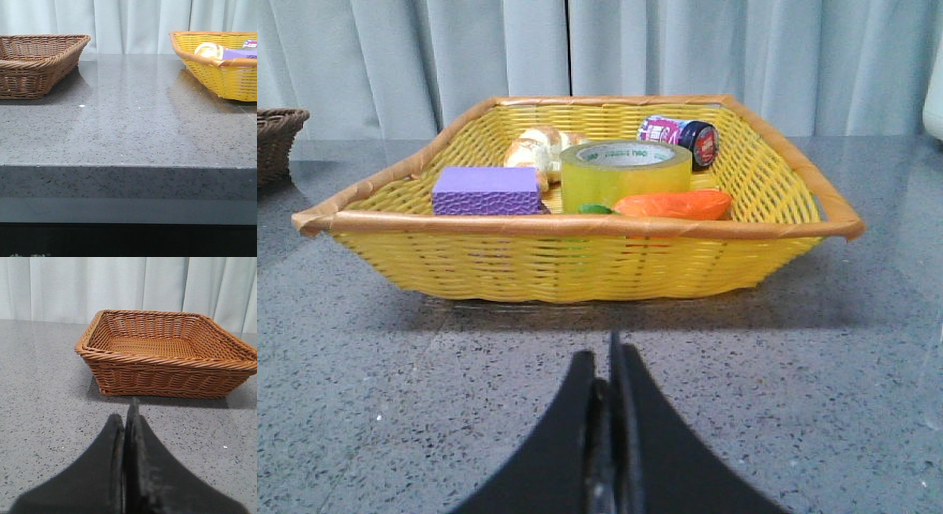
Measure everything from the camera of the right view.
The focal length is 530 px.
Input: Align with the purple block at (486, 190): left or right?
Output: left
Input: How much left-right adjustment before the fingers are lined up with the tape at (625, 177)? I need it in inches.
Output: 0.6 inches to the right
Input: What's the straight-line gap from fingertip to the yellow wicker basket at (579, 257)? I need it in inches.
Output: ~6.5 inches
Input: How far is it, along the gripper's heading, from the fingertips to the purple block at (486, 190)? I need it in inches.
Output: ~7.9 inches
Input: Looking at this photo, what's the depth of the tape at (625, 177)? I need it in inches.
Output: ~15.4 inches
